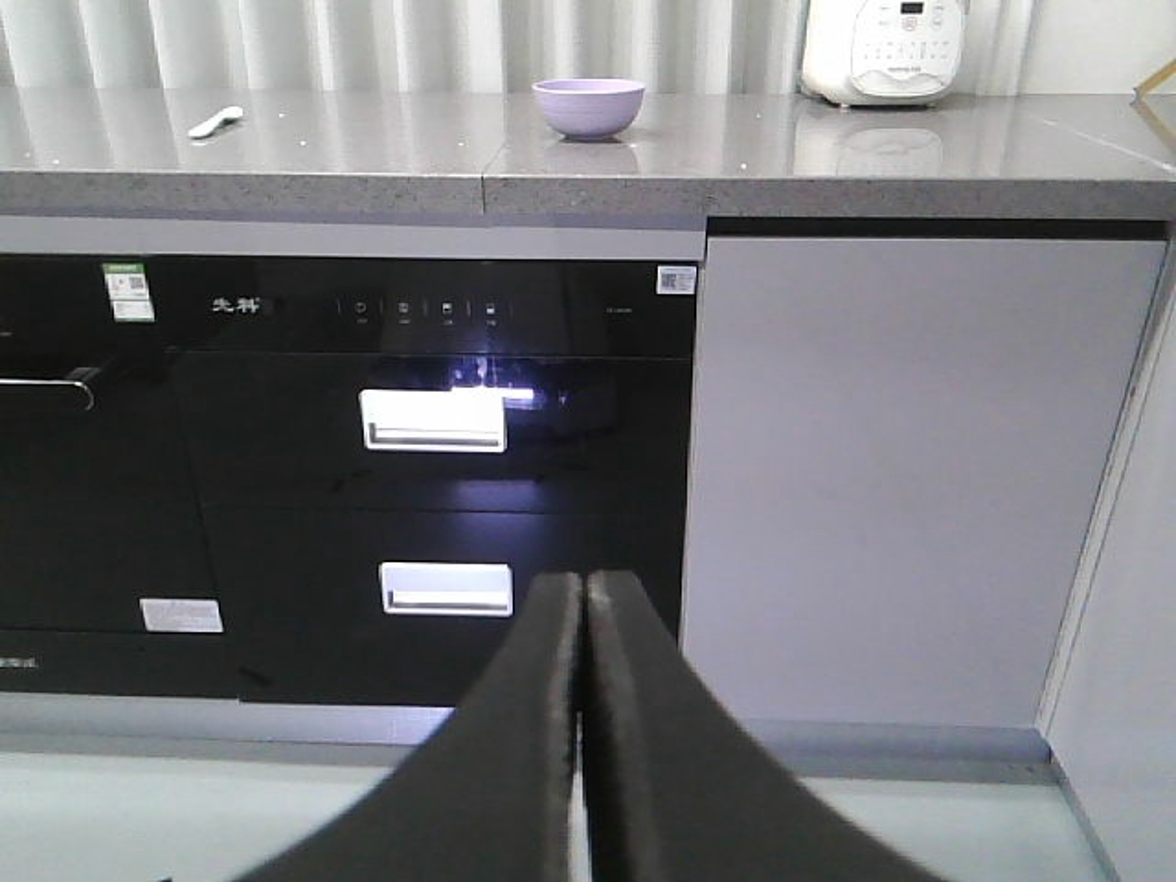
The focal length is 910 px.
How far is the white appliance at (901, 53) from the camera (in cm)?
123.1
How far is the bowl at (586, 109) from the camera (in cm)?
105.1
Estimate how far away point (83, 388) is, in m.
1.020
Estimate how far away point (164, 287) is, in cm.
98.9
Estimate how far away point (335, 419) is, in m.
1.053
